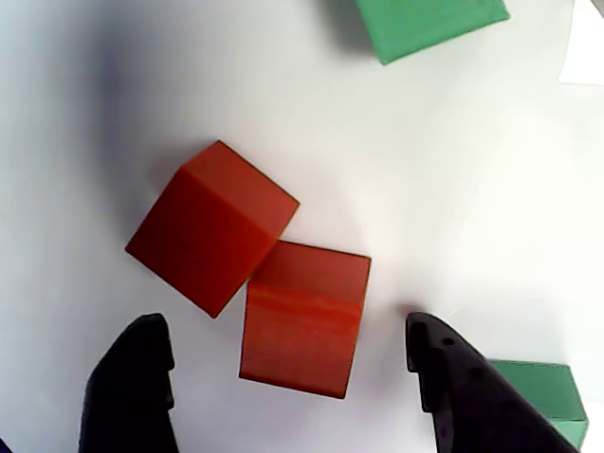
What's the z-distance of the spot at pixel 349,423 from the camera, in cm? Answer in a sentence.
Along the camera's viewing axis, the spot at pixel 349,423 is 10.8 cm out.
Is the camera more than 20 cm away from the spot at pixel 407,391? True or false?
False.
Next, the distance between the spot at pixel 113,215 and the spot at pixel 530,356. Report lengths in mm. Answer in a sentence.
The spot at pixel 113,215 and the spot at pixel 530,356 are 92 mm apart.
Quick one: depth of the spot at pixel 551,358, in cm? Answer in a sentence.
The depth of the spot at pixel 551,358 is 9.5 cm.
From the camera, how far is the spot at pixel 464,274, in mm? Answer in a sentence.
The camera sees the spot at pixel 464,274 at a depth of 92 mm.
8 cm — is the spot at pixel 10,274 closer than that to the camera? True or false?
False.
